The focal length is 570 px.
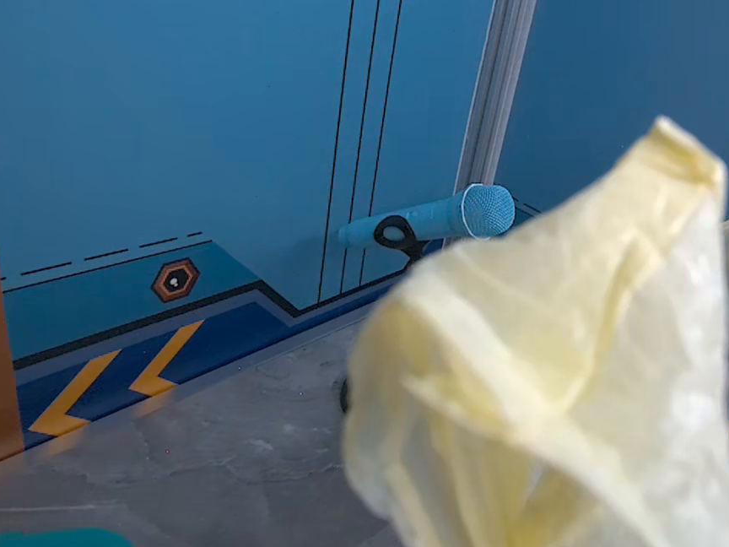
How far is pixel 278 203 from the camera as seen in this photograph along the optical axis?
2.282 ft

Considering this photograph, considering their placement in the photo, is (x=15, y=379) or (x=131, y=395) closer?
(x=15, y=379)

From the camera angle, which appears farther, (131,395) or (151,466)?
(131,395)

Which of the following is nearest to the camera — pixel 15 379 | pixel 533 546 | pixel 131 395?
pixel 533 546

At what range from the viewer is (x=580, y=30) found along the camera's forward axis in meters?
0.742

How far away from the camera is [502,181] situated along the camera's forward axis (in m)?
0.899

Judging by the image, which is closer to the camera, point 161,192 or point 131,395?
point 161,192

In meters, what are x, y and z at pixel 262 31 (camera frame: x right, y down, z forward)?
(-0.090, -0.218, 0.584)

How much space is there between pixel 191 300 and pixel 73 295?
11.3cm

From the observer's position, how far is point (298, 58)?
2.049 ft

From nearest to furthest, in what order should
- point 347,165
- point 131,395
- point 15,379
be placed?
point 15,379
point 131,395
point 347,165

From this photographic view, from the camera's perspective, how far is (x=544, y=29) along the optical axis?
0.781 metres

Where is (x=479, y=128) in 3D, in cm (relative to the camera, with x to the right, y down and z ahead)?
(18.1, -21.3, 86.9)

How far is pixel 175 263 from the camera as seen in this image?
641mm

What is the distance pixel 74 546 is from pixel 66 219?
0.834 feet

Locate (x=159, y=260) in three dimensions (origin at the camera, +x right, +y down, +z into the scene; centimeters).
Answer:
(-18.7, -1.3, 62.9)

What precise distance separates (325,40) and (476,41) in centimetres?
26.7

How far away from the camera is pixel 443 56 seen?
2.516 feet

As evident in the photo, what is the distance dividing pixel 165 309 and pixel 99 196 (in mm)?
139

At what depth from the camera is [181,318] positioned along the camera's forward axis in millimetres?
677

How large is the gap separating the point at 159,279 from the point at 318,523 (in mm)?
272

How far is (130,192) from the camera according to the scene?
575mm

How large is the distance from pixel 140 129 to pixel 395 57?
30.2 cm
